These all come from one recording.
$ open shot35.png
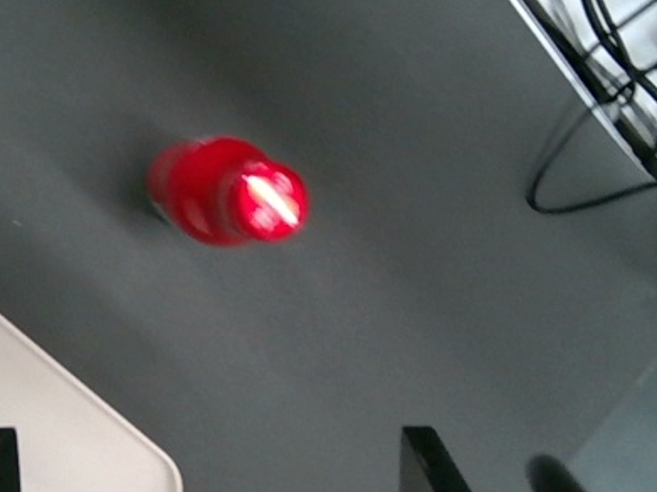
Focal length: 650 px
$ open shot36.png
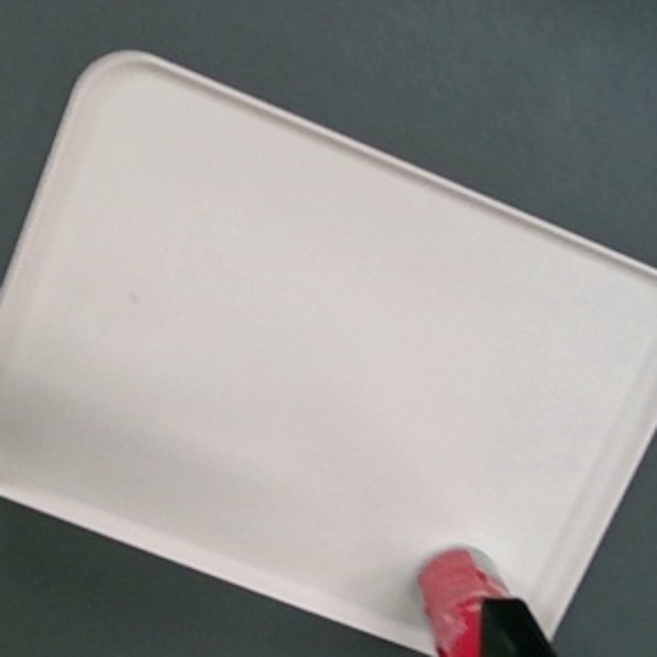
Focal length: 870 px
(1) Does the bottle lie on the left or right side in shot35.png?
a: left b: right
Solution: a
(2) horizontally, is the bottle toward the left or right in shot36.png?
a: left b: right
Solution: b
